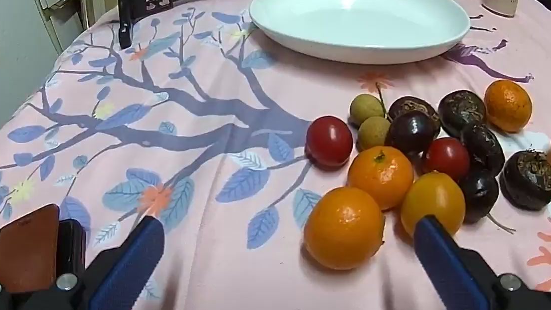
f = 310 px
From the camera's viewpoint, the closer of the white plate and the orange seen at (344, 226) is the orange.
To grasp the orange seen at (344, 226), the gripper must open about 3.9cm.
